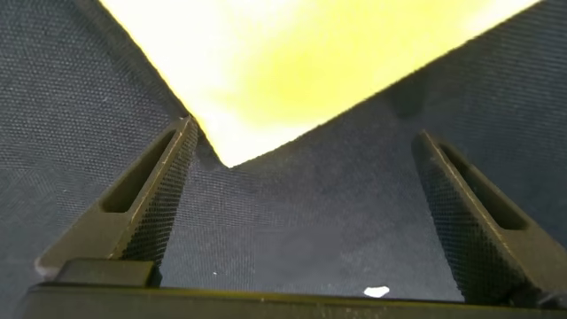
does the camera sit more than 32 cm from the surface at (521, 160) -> Nope
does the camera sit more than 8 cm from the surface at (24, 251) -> Yep
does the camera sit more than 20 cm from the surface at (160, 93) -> Nope
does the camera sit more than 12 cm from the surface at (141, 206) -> Nope
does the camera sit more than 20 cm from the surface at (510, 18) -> Nope
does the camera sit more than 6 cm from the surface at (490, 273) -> Yep
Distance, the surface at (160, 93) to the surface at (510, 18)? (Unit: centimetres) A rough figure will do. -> 14 cm
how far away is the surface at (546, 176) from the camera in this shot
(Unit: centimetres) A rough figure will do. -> Depth: 14 cm.
